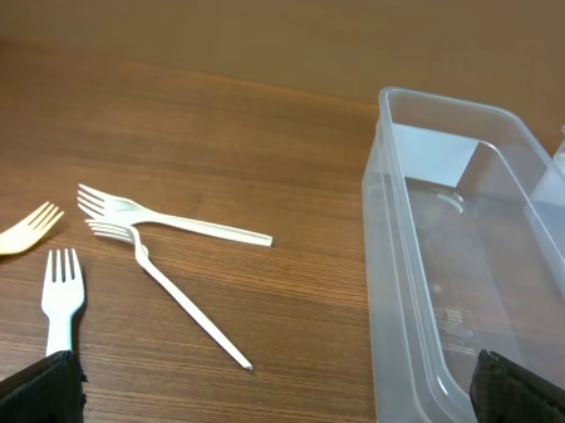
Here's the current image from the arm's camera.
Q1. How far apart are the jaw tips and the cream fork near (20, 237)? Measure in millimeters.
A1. 285mm

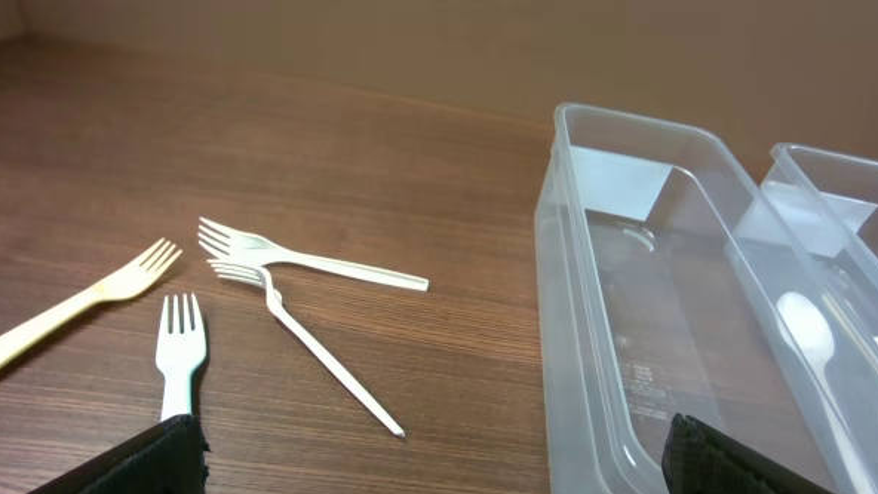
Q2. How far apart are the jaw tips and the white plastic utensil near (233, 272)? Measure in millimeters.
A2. 268mm

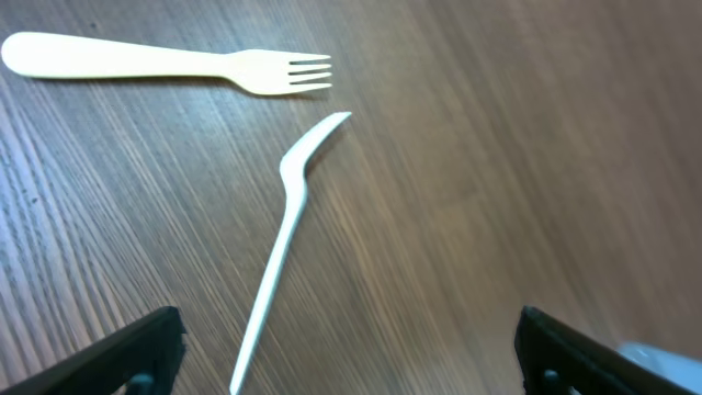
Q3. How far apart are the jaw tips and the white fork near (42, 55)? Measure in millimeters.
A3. 204mm

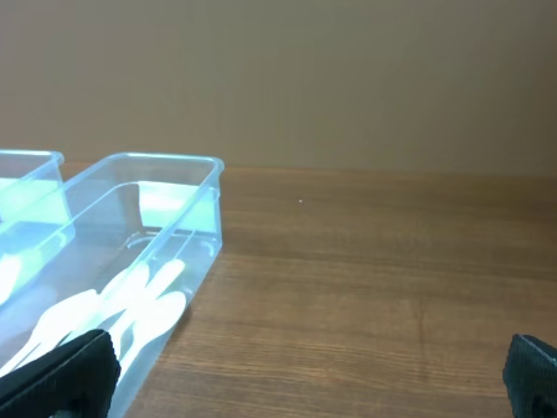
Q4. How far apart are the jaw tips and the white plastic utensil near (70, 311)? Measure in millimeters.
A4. 333mm

